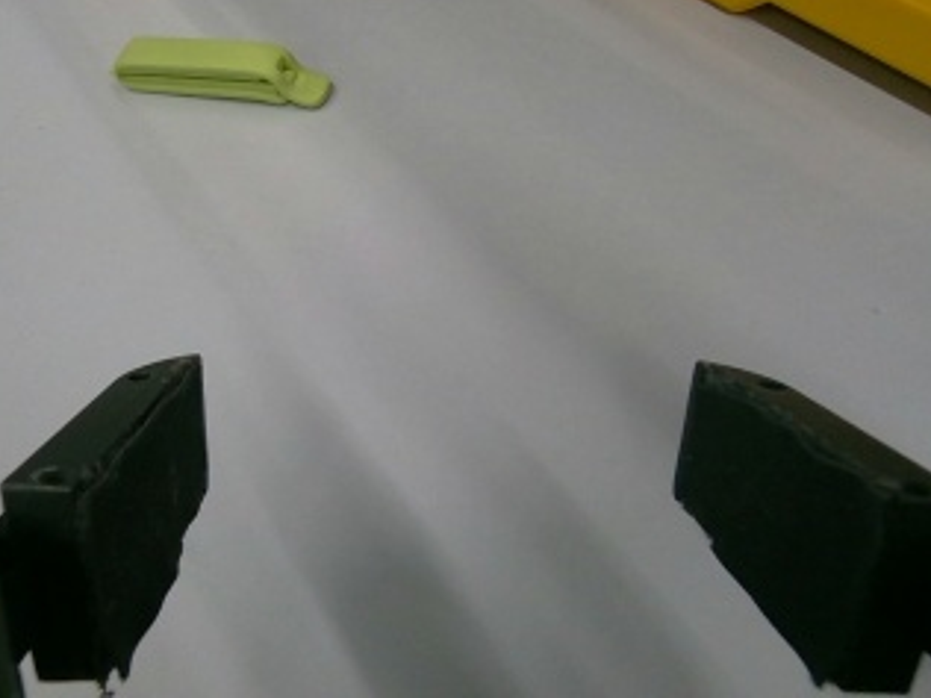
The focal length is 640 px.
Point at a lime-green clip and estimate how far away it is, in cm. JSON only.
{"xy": [248, 72], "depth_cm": 18.2}
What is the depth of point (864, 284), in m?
0.143
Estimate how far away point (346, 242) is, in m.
0.163
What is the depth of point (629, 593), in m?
0.117
